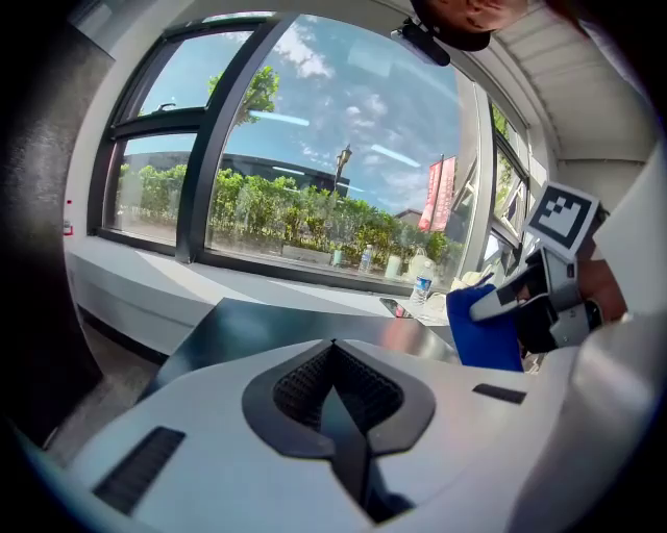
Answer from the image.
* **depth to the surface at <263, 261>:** 68.5 cm
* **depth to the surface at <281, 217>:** 71.6 cm
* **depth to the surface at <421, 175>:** 80.1 cm
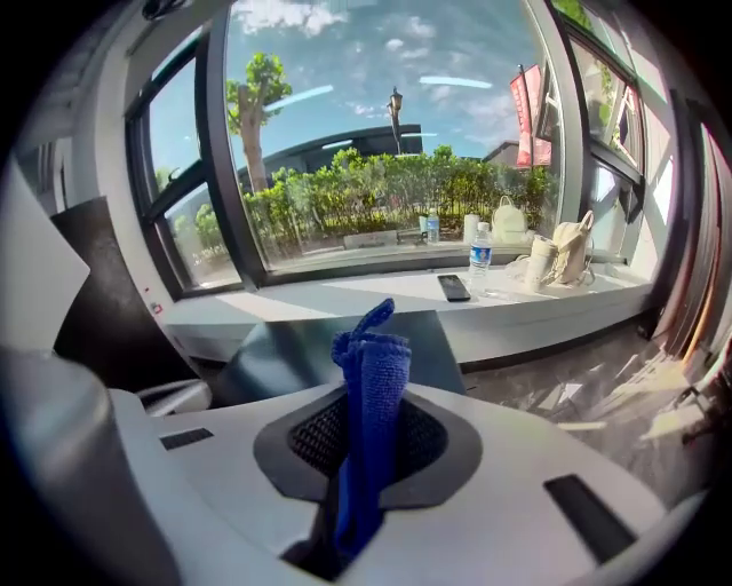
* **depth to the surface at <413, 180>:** 64.0 cm
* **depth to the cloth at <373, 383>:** 8.0 cm
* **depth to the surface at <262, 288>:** 81.2 cm
